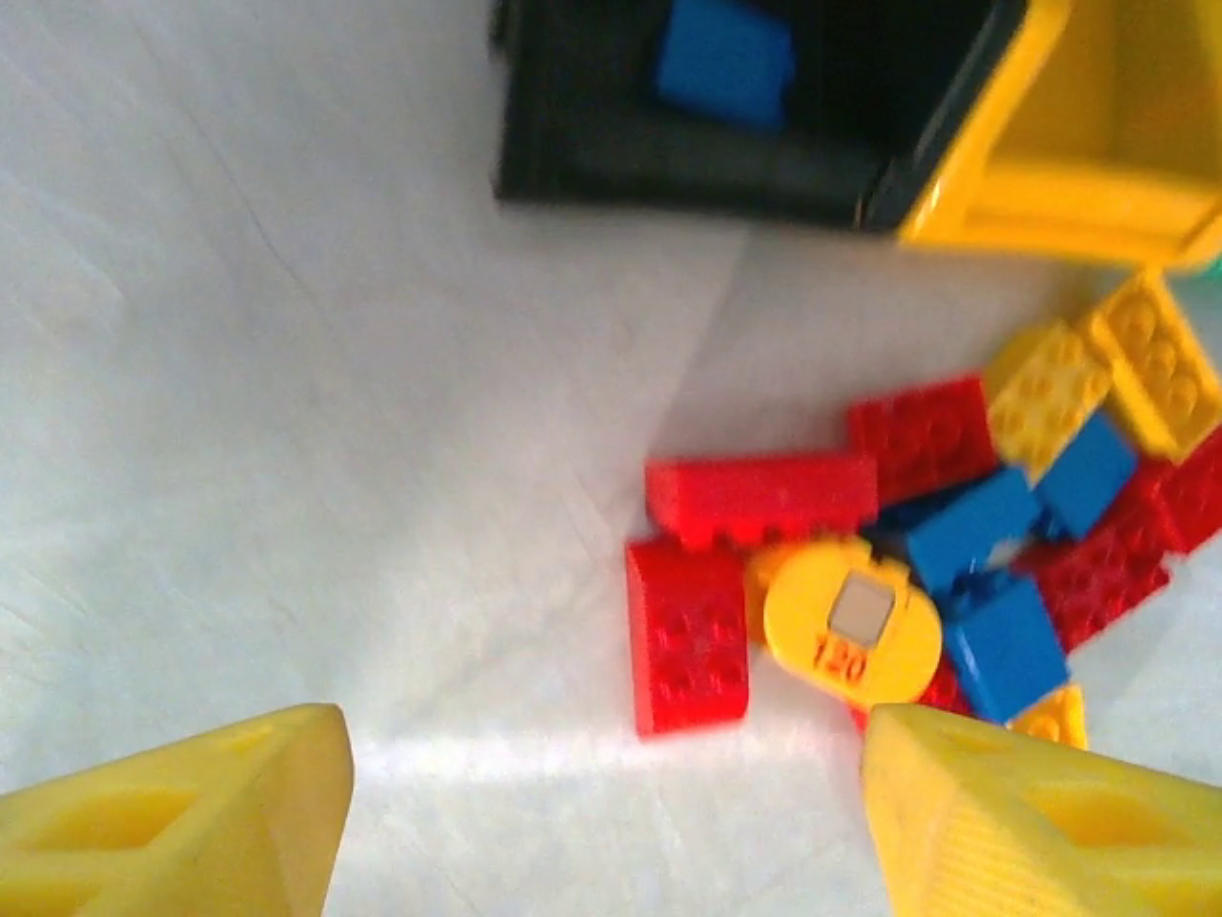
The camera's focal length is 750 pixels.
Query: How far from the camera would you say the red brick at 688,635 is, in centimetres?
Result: 22.0 centimetres
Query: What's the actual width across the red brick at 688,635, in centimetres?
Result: 3.4 centimetres
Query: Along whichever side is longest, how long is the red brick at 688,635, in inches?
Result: 2.2 inches
